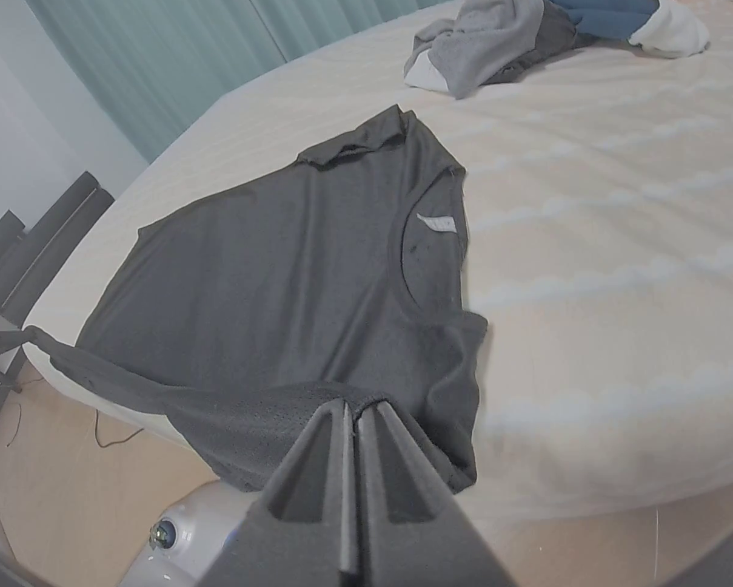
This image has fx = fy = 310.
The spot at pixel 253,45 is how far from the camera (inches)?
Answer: 53.7 in
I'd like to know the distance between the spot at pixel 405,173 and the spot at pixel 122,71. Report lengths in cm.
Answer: 247.4 cm
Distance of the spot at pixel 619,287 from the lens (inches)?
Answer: 6.9 in
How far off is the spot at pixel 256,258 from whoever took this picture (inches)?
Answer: 13.2 in
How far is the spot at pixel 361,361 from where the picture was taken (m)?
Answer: 0.219 m
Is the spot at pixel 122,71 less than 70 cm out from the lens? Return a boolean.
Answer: False
